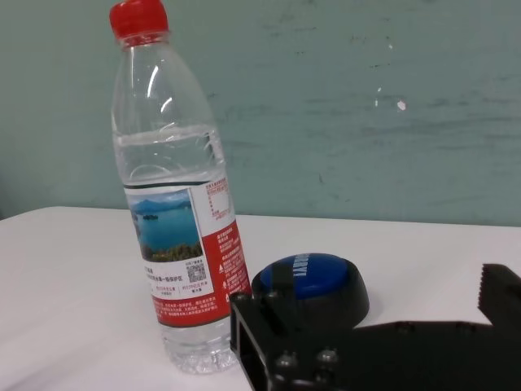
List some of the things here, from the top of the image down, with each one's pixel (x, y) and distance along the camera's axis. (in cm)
clear plastic water bottle: [169, 155], 27.4 cm
blue push button: [314, 274], 33.5 cm

